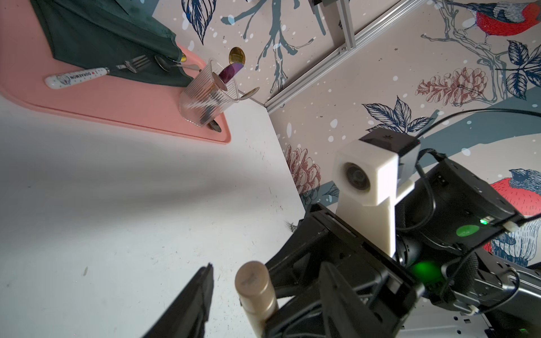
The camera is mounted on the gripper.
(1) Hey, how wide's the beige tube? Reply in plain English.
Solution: 0.8 in, roughly.
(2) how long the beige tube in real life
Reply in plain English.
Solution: Around 1.3 in long.
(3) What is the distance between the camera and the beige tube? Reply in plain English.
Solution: 3.9 in or so.
